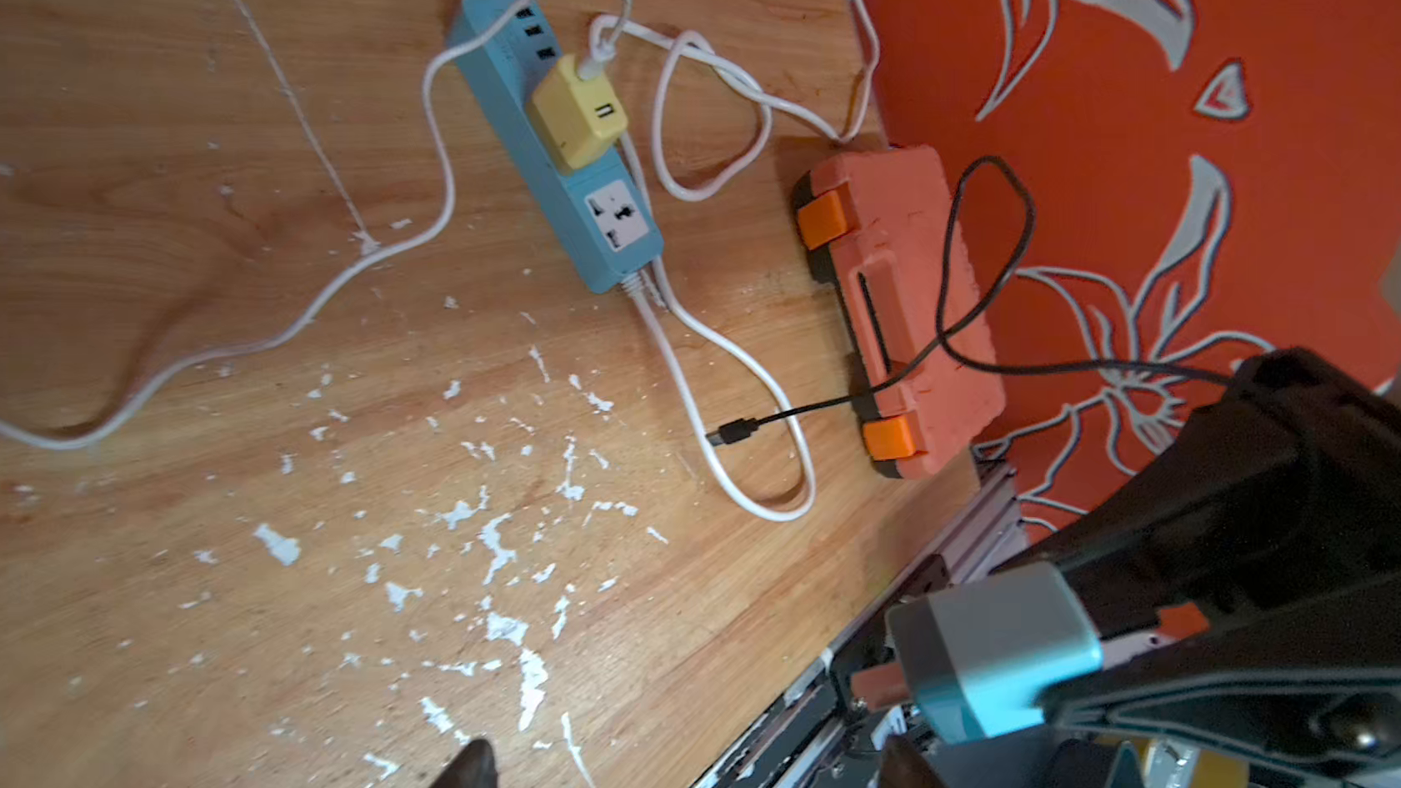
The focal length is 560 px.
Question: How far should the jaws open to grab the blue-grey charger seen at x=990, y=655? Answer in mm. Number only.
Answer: 46

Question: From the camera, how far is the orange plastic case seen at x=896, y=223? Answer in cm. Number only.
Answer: 49.7

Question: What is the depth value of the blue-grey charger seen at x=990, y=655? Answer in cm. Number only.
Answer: 14.2

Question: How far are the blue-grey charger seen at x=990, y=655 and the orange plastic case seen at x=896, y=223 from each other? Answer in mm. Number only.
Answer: 440

